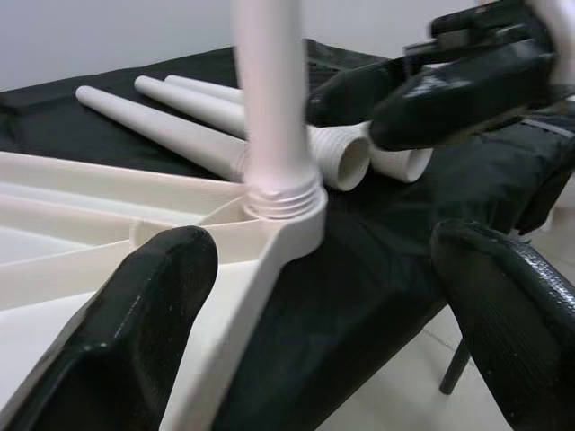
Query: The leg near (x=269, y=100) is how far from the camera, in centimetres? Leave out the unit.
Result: 19.6
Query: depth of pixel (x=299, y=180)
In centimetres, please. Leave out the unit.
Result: 22.1
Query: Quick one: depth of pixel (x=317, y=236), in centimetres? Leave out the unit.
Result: 24.4
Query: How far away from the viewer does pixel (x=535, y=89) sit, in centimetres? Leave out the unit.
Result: 12.4
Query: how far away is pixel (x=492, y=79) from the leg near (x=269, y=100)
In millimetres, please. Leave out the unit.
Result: 111
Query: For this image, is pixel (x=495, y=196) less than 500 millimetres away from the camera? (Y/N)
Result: Y
